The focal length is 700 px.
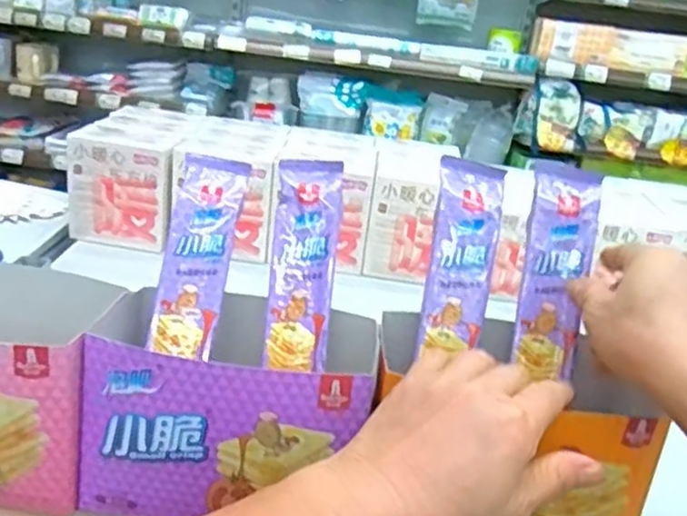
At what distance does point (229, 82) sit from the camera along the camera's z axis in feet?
6.676

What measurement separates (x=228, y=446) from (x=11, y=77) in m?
1.957

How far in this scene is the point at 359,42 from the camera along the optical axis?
186.6cm

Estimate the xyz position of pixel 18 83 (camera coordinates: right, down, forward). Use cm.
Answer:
(-91.3, -49.2, 196.2)

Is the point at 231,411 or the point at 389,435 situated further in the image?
the point at 231,411

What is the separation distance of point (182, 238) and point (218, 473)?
0.489ft

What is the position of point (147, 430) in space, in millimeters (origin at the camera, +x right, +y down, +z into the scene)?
(-108, 95, 383)

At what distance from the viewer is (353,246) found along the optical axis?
0.796 metres

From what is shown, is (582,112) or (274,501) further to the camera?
(582,112)

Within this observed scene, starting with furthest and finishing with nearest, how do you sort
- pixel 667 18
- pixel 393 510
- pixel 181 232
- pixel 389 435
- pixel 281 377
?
1. pixel 667 18
2. pixel 181 232
3. pixel 281 377
4. pixel 389 435
5. pixel 393 510

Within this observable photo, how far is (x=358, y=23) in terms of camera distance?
2061 mm

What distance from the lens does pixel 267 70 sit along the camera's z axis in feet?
6.796

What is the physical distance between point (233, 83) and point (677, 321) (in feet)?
6.118

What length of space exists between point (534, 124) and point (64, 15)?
1.311 m

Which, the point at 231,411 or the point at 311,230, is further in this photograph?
the point at 311,230

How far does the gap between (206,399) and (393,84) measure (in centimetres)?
177.8

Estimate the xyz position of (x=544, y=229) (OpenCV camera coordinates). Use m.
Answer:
(0.128, -0.018, 0.443)

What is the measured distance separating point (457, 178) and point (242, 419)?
0.668ft

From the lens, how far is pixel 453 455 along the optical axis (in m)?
0.290

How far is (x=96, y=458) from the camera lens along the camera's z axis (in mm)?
398

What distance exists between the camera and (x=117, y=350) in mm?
378

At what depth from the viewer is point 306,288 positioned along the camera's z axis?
444mm

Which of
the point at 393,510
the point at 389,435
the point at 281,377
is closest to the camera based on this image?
the point at 393,510
